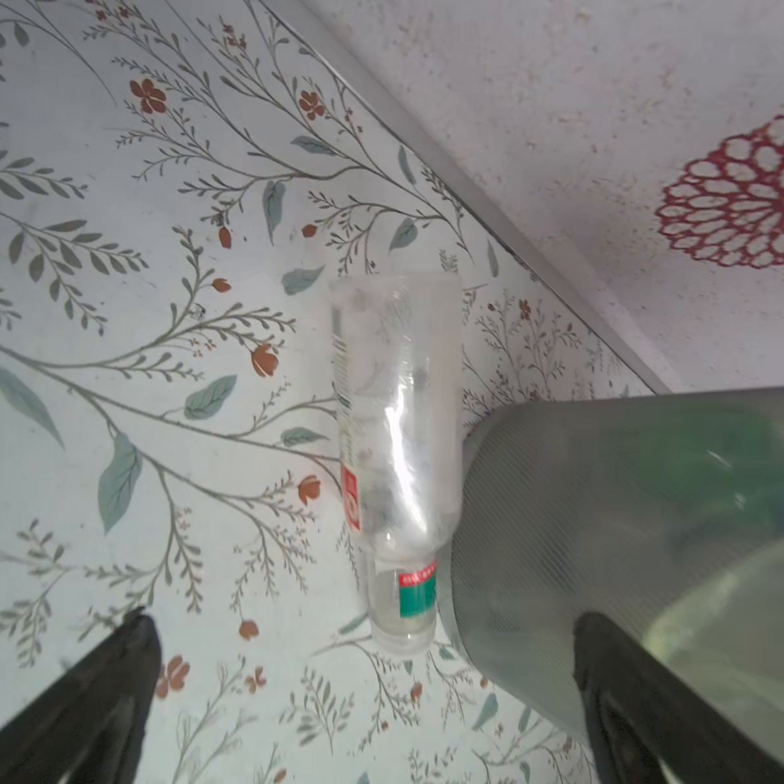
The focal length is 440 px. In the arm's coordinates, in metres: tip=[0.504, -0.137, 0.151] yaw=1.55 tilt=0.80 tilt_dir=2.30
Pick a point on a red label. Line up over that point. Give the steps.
Red label: pixel (346, 475)
Where the gripper would land: (181, 513)
Offset right in the picture ~ 0.073 m
Offset up in the picture ~ 0.015 m
Picture right, in the arm's axes = (cos(yaw), sin(yaw)) = (cos(1.55), sin(1.55)) = (0.021, 1.000)
Picture up, in the arm's axes = (-sin(yaw), cos(yaw)) = (-1.000, 0.021)
Move = offset right * picture right + offset up * picture up = 0.073 * (0.021, 1.000) + 0.015 * (-1.000, 0.021) = (-0.013, 0.073) m
Goal = tip + move = (0.504, -0.137) + (-0.013, 0.073) = (0.491, -0.064) m
Distance to move = sqrt((-0.013)**2 + 0.073**2) = 0.074 m
Lined up already (within 0.02 m)? 0.074 >= 0.02, so no
